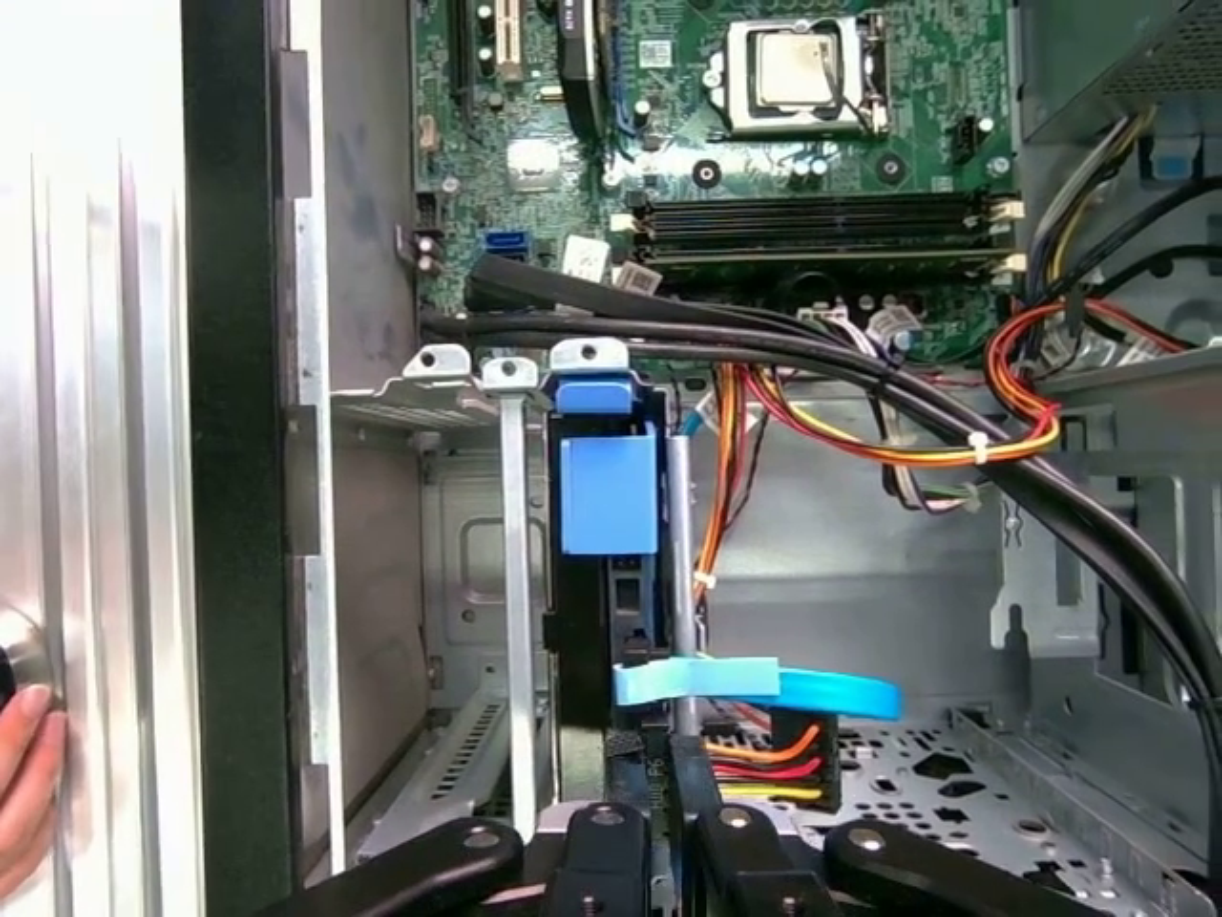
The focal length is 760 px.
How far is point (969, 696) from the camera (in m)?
0.317
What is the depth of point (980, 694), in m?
0.316
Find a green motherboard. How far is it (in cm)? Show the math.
Location: (503, 167)
Opposite edges: (417, 155), (1011, 155)
Size in pixels = 1011 − 417 = 594 px
Physical size ≈ 24.3 cm
Distance = focal length × physical size ÷ size in pixels = 760 × 24.3 ÷ 594 = 31.1 cm
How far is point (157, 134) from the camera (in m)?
0.331
